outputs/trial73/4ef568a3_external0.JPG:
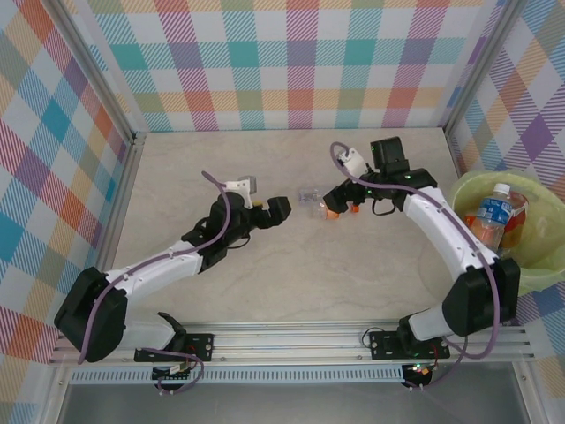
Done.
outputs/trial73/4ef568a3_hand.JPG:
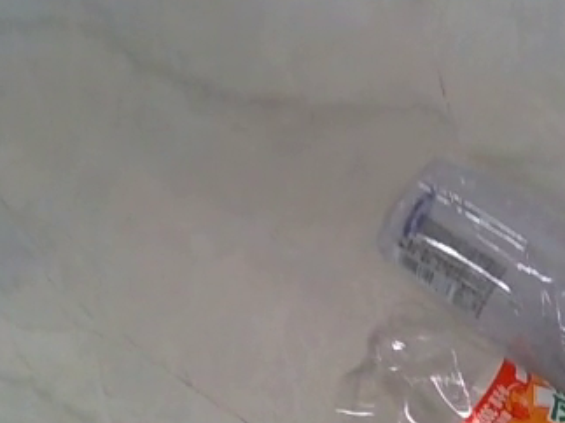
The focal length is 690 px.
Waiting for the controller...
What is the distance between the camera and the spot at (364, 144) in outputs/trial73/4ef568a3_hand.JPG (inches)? Around 13.8 in.
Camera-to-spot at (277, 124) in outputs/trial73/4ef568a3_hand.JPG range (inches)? It's 14.4 in away.
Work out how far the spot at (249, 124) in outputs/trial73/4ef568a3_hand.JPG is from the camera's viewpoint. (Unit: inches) Somewhere near 14.5 in.
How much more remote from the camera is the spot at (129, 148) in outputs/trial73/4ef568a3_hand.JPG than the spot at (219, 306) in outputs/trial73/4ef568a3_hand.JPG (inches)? It's 2.0 in deeper.
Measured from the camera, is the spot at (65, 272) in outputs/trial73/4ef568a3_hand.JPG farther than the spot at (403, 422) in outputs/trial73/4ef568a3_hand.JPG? Yes.
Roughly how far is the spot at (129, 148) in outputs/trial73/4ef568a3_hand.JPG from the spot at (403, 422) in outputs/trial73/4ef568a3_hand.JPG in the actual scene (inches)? ~8.5 in
